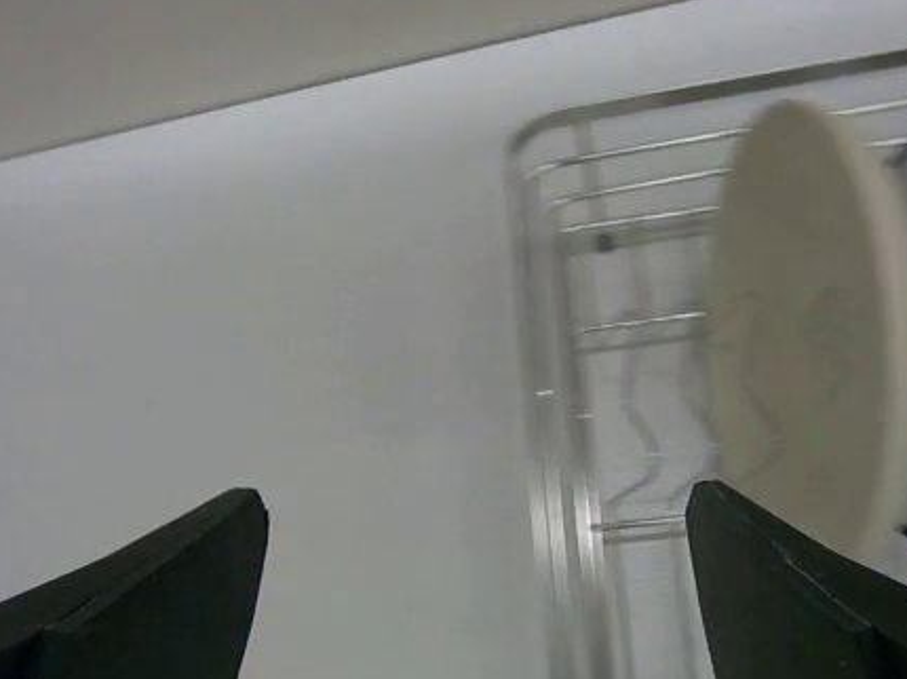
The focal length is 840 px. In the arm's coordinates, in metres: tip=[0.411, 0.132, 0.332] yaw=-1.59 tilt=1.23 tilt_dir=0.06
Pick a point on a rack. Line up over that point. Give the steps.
Rack: pixel (614, 182)
Going straight down, the gripper lands at: (618, 627)
Error right in the picture ≈ 0.012 m
Error up in the picture ≈ 0.257 m
Picture right, in the arm's axes = (cos(yaw), sin(yaw)) = (cos(-1.59), sin(-1.59)) = (-0.019, -1.000)
Picture up, in the arm's axes = (-sin(yaw), cos(yaw)) = (1.000, -0.019)
Move = error right × picture right + error up × picture up = 0.012 × (-0.019, -1.000) + 0.257 × (1.000, -0.019) = (0.257, -0.017) m
New position = tip + move = (0.411, 0.132) + (0.257, -0.017) = (0.668, 0.115) m
Length of the move = √(0.257² + (-0.017)²) = 0.258 m
Lined up to begin with (within 0.02 m)? 0.258 ≥ 0.02, so no
